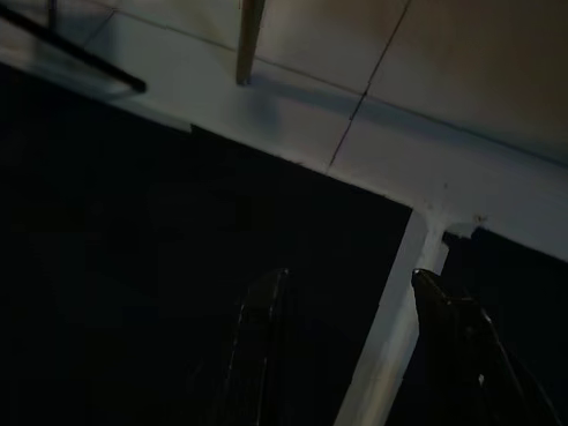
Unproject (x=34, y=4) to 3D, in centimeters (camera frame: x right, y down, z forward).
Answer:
(-45.0, -37.8, 87.7)

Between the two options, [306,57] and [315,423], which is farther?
[306,57]

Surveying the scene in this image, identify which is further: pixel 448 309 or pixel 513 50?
pixel 513 50

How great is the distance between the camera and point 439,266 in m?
0.620

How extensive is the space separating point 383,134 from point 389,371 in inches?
14.28

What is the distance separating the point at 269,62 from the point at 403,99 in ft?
0.770

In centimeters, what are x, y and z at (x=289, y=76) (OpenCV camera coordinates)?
(0.9, -22.8, 78.8)

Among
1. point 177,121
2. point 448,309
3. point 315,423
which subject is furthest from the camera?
point 177,121

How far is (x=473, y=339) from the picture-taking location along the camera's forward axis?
0.077 meters

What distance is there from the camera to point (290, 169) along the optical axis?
0.700 metres

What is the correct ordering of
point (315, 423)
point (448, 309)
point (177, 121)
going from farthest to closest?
point (177, 121)
point (315, 423)
point (448, 309)

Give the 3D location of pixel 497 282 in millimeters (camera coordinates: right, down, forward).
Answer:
(285, 93, 610)

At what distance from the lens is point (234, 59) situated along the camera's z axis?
806 millimetres

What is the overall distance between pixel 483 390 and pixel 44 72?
889 mm

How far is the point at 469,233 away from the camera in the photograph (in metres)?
0.644

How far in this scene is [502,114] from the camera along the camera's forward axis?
759 millimetres

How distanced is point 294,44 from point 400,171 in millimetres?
302

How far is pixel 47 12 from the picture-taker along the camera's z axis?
34.21 inches

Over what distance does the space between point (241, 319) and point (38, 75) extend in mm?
855

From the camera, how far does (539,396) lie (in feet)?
0.221

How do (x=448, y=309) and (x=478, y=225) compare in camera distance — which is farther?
(x=478, y=225)

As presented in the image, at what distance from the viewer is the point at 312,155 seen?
0.714 metres
